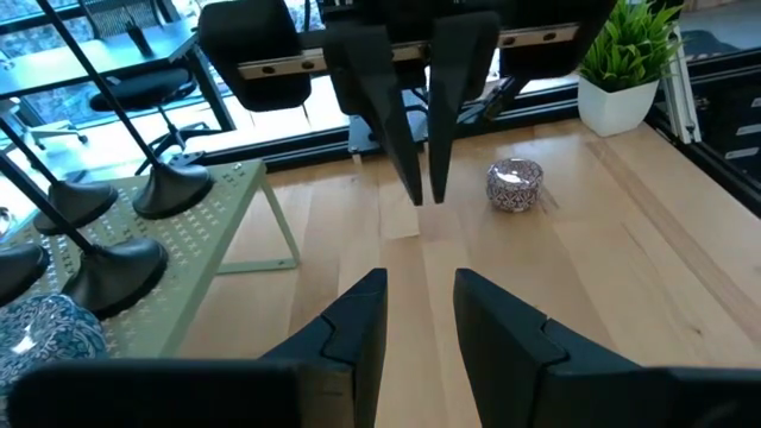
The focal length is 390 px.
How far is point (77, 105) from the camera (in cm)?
279.6
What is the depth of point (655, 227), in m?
0.384
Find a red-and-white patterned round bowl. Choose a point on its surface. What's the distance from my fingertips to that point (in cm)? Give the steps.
Where the fingertips would meet: pixel (419, 285), depth ≈ 11.0 cm
Red-and-white patterned round bowl: pixel (516, 174), depth ≈ 42.3 cm
Ahead = object depth − fingertip depth = 42.3 − 11.0 = 31.3 cm
Right of the fingertips ≈ 13.6 cm
Down from the fingertips ≈ -6.7 cm
Straight-line distance = √(ahead² + right² + down²) = √(31.3² + 13.6² + (-6.7)²) = 34.8 cm
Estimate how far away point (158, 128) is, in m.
2.525
